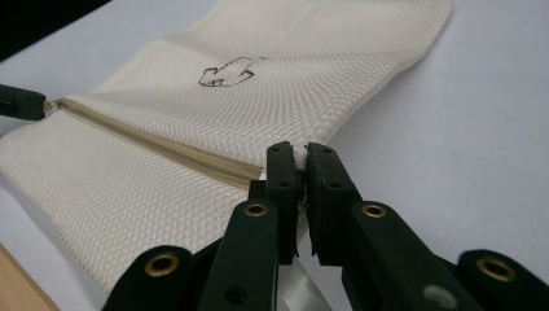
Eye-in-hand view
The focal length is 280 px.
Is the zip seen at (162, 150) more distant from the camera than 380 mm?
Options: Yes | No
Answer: No
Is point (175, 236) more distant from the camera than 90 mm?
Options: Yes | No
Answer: Yes
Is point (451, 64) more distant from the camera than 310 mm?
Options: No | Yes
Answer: No
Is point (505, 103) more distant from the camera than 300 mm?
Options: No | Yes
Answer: No
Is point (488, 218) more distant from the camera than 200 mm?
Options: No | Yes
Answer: No
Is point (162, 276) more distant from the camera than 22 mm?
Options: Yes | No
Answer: Yes
